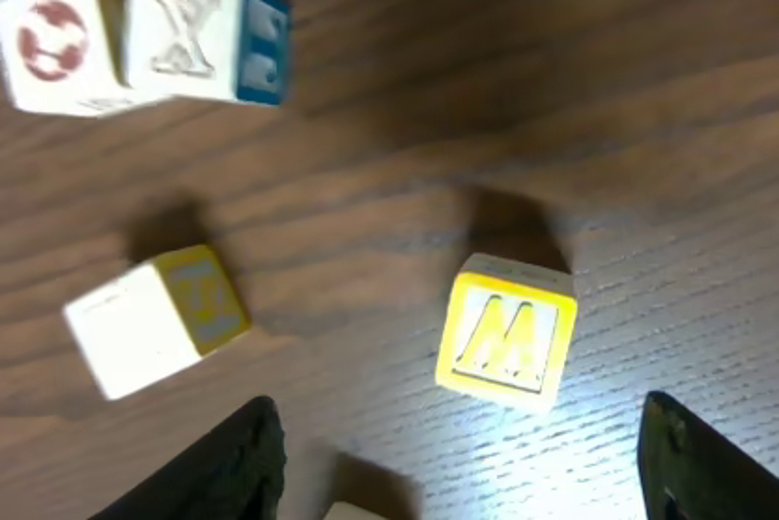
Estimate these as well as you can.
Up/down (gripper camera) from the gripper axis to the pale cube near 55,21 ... up
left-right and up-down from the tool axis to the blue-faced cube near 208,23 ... left by 60 mm / up by 55 mm
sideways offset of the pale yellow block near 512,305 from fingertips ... right by 15 mm
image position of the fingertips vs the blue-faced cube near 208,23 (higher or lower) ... lower
